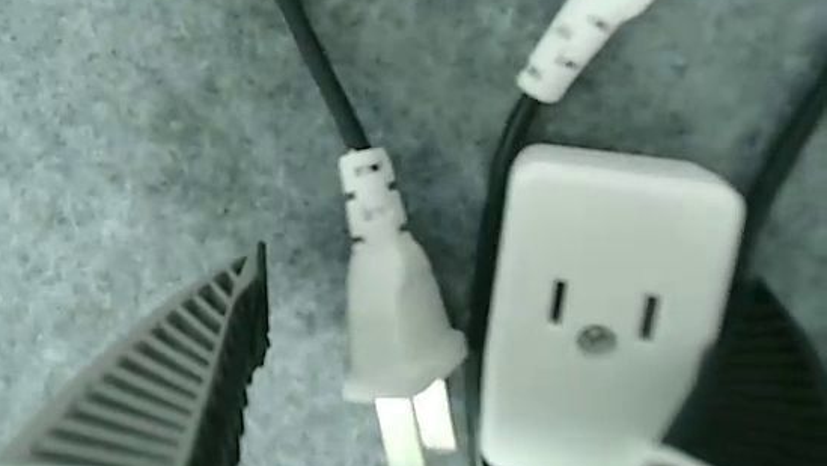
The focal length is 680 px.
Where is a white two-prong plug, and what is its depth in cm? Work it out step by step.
Location: (402, 343)
Opposite edges: (348, 318), (446, 316)
Span in the image = √((446 - 348)² + (318 - 316)²) = 98 px
True span ≈ 1.6 cm
Depth = focal length × true span / span in the image = 680 × 1.6 / 98 = 11.1 cm
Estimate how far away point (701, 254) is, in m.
0.09
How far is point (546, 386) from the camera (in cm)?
10.1
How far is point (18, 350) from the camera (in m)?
0.14
